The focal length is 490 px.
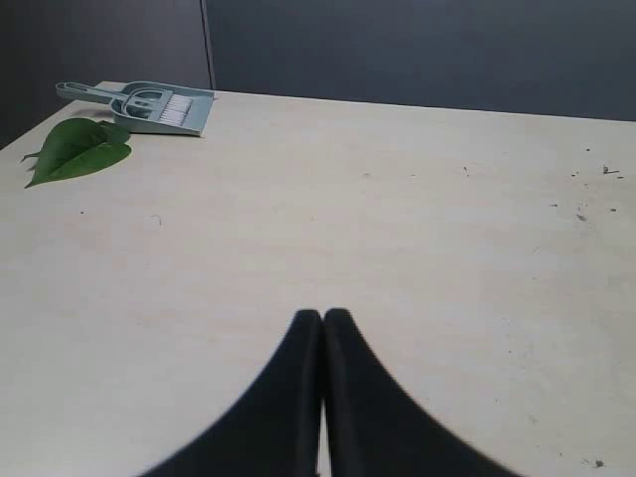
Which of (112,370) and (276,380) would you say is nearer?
(276,380)

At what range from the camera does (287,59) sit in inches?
35.66

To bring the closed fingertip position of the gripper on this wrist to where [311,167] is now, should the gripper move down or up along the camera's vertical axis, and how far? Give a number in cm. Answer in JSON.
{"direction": "up", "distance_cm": 8.4}

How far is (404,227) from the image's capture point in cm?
44.0

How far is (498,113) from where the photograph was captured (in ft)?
2.137

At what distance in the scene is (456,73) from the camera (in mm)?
867

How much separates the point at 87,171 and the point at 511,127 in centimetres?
49.5

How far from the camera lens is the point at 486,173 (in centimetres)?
52.1

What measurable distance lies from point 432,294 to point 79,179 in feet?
1.177

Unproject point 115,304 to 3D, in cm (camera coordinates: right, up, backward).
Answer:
(-14.4, -6.3, -35.4)

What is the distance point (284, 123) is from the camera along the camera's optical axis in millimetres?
615

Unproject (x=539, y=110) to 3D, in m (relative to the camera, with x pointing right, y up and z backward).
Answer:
(0.399, 0.189, -0.884)

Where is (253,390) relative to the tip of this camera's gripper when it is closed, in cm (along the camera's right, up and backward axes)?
(-1.2, 0.3, 3.9)

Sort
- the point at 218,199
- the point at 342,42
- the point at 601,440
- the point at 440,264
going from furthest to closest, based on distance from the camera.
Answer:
the point at 342,42, the point at 218,199, the point at 440,264, the point at 601,440

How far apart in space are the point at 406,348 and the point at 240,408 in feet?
0.886

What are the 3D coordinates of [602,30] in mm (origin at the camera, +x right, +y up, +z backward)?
(459, 298, -791)

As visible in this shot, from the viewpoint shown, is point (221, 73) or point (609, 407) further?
point (221, 73)

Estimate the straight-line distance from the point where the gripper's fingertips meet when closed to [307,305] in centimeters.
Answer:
24.0

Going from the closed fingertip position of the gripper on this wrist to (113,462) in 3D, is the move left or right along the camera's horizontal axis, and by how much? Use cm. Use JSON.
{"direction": "left", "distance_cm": 10.9}

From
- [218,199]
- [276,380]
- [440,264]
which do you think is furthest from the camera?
[218,199]

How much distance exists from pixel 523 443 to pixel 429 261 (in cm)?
15.6

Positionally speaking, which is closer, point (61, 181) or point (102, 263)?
point (102, 263)

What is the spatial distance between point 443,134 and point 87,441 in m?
0.485

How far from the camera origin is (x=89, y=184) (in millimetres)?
485

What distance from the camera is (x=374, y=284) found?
37.8cm

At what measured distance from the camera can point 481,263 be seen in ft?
1.318

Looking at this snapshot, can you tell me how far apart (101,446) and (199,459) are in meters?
0.250
